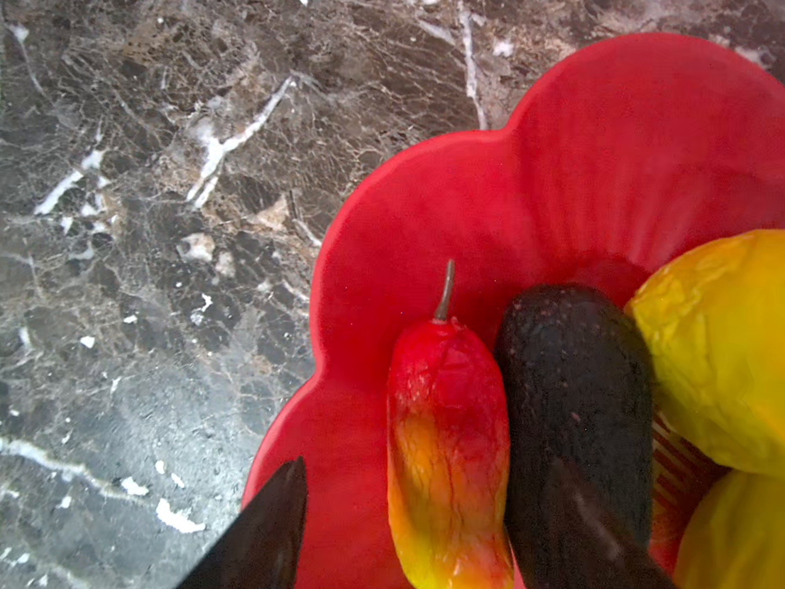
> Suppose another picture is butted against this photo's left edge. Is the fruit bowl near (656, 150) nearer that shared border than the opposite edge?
no
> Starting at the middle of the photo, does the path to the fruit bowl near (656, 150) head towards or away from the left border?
away from
